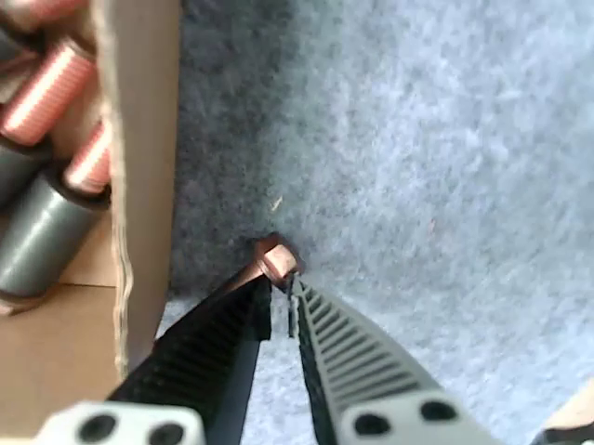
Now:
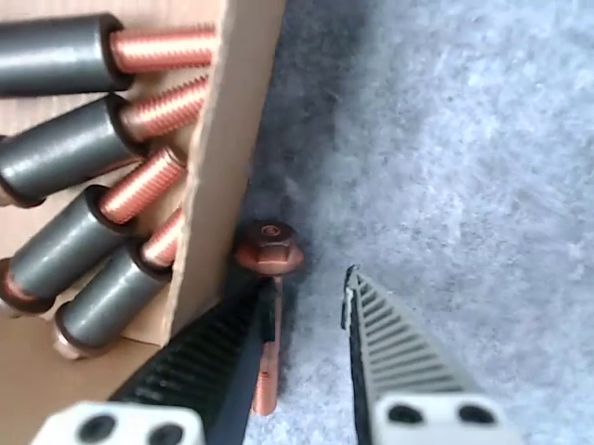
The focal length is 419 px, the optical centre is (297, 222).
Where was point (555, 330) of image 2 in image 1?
[403, 274]
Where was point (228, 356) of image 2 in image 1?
on the gripper
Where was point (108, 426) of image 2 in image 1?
on the gripper
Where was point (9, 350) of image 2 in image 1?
out of view
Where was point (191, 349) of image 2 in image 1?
on the gripper
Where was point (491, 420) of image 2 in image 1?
on the gripper
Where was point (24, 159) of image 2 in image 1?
out of view
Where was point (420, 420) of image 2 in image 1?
on the gripper
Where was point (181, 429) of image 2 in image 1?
on the gripper
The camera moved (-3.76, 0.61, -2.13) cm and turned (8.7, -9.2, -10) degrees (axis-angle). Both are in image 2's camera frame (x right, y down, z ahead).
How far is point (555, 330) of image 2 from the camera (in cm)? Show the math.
Same point in image 1: (403, 274)
Lens distortion: small
Corrected for the turn = (403, 274) rotated by (-8.7, 9.2, 10) degrees = (466, 371)
Parallax in x = 466 - 555 = -89 px
Pixels from centre = 466 - 297 = 169 px
Depth = (focal length × move right - pixels from centre × move ahead) / parallax = (419 × (-3.76) - 169 × (-2.13)) / (-89) = (-1575.44 - (-359.97)) / (-89) = -1215.47 / (-89) = 13.7 cm
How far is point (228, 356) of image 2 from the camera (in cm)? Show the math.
Same point in image 1: it moves with the camera, so can't triangulate
Depth ≈ 9.6 cm
